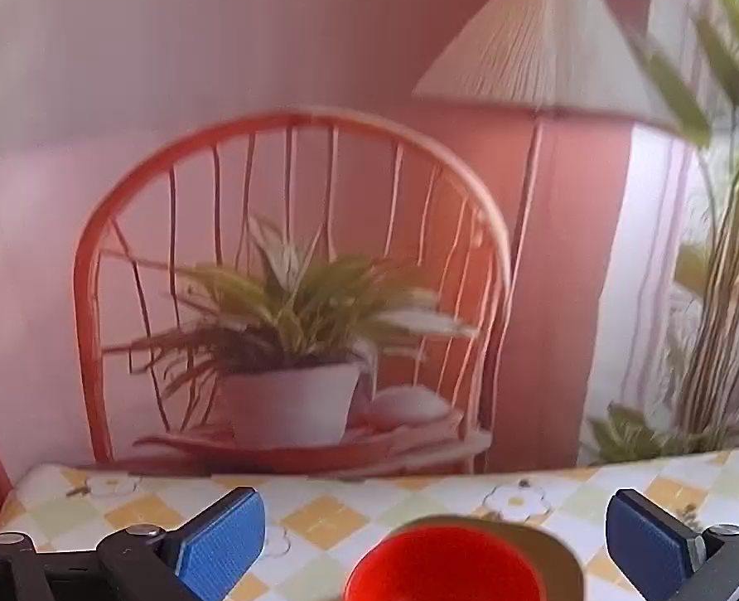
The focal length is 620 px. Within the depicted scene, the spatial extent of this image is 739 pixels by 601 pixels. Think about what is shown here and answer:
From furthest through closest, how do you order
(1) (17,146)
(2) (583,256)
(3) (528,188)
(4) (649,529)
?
(2) (583,256) → (3) (528,188) → (1) (17,146) → (4) (649,529)

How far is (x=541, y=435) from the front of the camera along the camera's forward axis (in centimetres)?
68.9

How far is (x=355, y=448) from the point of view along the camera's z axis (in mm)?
638

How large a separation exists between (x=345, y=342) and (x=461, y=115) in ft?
0.786

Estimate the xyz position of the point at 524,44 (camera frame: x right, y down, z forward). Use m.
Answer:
(0.129, -0.223, 0.491)

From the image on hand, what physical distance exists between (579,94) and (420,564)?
422mm

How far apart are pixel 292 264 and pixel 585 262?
0.967 feet

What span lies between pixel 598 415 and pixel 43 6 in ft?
2.311

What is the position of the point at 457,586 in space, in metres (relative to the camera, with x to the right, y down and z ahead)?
(0.055, 0.184, 0.367)

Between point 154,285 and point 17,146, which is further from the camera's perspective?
point 154,285

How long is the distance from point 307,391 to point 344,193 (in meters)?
0.207

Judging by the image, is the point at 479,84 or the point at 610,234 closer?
the point at 479,84

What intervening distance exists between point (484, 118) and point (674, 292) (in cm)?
31.7

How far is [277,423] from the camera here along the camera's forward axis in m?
0.616

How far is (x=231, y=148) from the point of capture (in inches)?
18.76

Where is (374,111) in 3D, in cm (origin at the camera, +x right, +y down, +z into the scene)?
(0.2, -15.5, 49.1)

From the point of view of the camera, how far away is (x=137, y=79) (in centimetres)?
43.3

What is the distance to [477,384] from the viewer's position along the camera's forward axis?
0.654m

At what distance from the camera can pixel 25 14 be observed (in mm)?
385

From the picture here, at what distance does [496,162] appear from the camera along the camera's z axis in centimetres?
53.7

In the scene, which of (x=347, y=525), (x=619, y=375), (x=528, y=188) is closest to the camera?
(x=347, y=525)

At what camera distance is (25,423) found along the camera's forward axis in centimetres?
54.6

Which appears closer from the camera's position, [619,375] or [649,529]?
[649,529]
